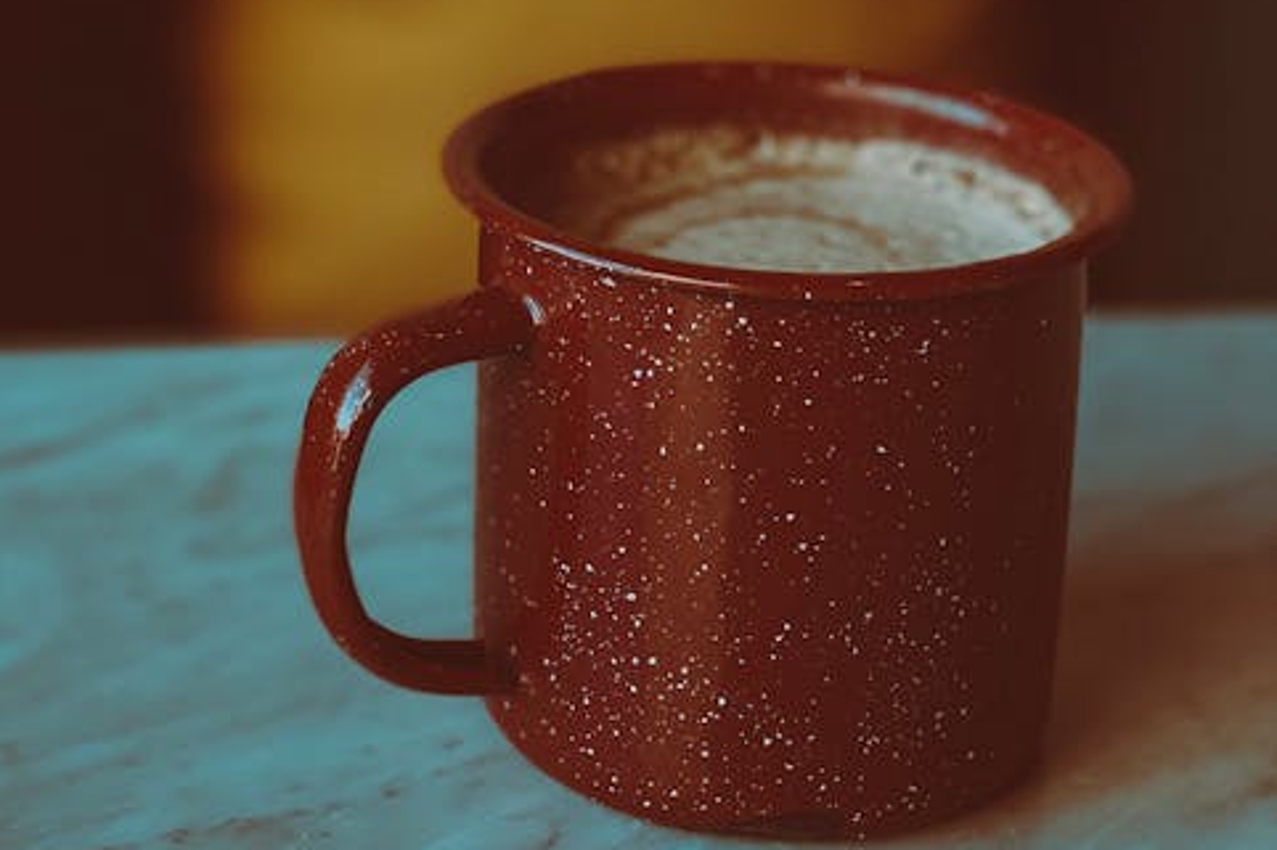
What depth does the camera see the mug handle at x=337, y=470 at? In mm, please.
About 447mm.
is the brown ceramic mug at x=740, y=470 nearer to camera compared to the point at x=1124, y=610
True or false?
true
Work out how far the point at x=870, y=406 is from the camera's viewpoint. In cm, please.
It's 43.9cm away.
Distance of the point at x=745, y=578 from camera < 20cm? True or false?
false
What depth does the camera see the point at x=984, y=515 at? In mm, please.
I'd estimate 449mm.
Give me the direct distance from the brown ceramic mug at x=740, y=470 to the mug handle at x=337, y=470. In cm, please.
About 5.1cm.
